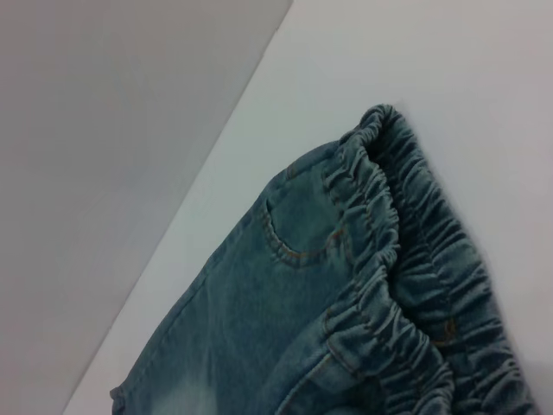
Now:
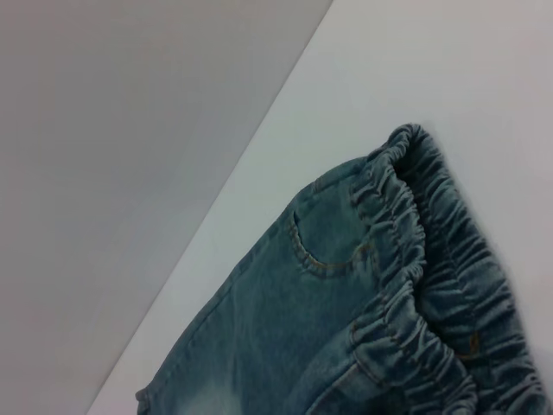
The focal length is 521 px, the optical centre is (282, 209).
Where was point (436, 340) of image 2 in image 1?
[411, 326]
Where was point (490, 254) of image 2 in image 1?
[465, 236]
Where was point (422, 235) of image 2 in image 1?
[396, 218]
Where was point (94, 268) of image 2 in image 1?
[64, 264]
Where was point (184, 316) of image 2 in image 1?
[158, 311]
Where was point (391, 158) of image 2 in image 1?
[363, 140]
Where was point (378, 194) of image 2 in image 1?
[350, 177]
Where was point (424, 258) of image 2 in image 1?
[398, 242]
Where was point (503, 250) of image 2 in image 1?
[478, 231]
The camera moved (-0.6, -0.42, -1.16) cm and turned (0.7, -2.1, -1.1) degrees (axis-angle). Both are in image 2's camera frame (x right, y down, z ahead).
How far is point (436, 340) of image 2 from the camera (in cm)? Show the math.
Same point in image 1: (411, 326)
Lens distortion: small
With the camera's turn undone = (411, 326) rotated by (-0.7, 2.1, 1.1) degrees = (429, 337)
Shift in x = 429 − 436 = -7 px, too small to triangulate
Depth ≈ 21.9 cm
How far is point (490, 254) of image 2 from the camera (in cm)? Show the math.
Same point in image 1: (465, 236)
Lens distortion: small
With the camera's turn undone = (465, 236) rotated by (-0.7, 2.1, 1.1) degrees = (486, 247)
Shift in y = 247 − 254 = -7 px, too small to triangulate
Depth ≈ 22.9 cm
